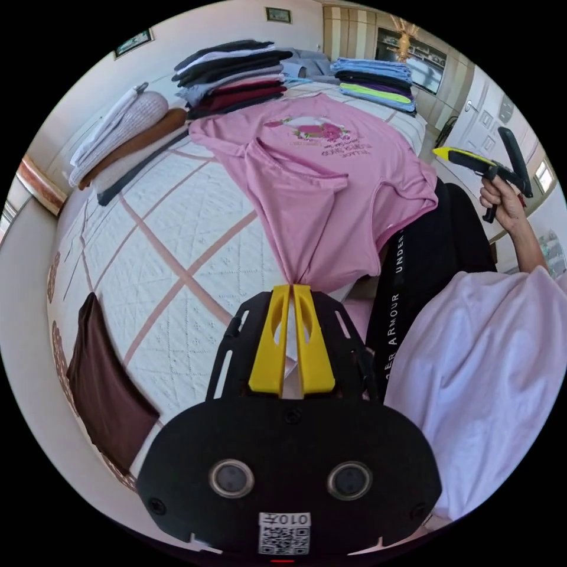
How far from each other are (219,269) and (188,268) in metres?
0.05

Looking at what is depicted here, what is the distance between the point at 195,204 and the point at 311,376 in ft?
0.96

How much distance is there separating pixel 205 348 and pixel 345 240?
219 mm

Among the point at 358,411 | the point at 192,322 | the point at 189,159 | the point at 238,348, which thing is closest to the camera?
the point at 358,411

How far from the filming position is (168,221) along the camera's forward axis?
8.99 inches

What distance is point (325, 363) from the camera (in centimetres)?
6.9

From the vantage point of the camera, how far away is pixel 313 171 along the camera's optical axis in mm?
231

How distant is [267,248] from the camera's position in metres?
0.20

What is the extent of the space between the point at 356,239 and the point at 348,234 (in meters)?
0.01

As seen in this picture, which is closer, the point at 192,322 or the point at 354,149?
the point at 192,322

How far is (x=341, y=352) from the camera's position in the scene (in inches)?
2.89

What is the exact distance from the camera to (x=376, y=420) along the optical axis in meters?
0.04

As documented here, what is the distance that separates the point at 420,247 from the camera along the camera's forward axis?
9.77 inches

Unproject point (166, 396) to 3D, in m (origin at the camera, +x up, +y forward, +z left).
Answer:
(-0.136, 0.153, 0.151)

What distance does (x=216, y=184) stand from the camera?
24.2 centimetres

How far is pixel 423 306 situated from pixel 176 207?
1.459 ft

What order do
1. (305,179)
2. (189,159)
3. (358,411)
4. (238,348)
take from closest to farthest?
(358,411) → (238,348) → (305,179) → (189,159)

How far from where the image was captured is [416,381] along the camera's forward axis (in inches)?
5.86

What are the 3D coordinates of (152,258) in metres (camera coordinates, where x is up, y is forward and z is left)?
(0.048, 0.208, 0.208)

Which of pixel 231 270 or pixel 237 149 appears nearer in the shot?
pixel 231 270

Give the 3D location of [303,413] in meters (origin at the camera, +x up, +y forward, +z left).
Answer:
(-0.042, 0.047, -0.006)

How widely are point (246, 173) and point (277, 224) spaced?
0.12 metres

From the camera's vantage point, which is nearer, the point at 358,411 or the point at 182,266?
the point at 358,411
